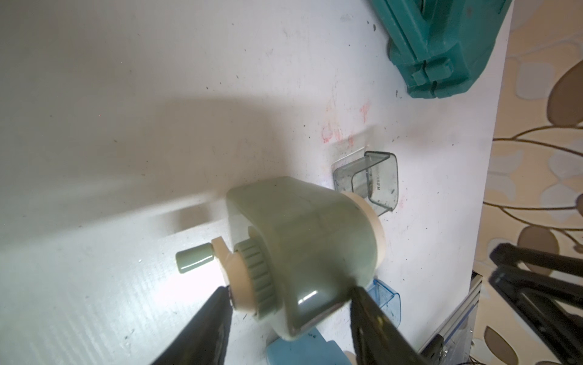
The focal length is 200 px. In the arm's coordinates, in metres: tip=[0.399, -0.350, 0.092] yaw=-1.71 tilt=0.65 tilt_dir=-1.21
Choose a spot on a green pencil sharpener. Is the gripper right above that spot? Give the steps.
Green pencil sharpener: pixel (303, 240)
Where the gripper would land: (290, 297)
Offset right in the image ≈ 0.003 m
Offset up in the image ≈ 0.029 m
Image right, in the arm's axes = (cos(yaw), sin(yaw)) = (cos(-1.71), sin(-1.71)) = (-0.139, -0.990)
Image up, in the arm's axes = (-sin(yaw), cos(yaw)) = (0.990, -0.139)
Move = offset right * image right + offset up * image up = 0.003 * (-0.139, -0.990) + 0.029 * (0.990, -0.139) = (0.028, -0.007) m
New position = tip + move = (0.399, -0.350) + (0.028, -0.007) = (0.427, -0.357) m
Distance to move = sqrt(0.028^2 + (-0.007)^2) = 0.029 m
Lined up (within 0.02 m)? 0.029 >= 0.02, so no
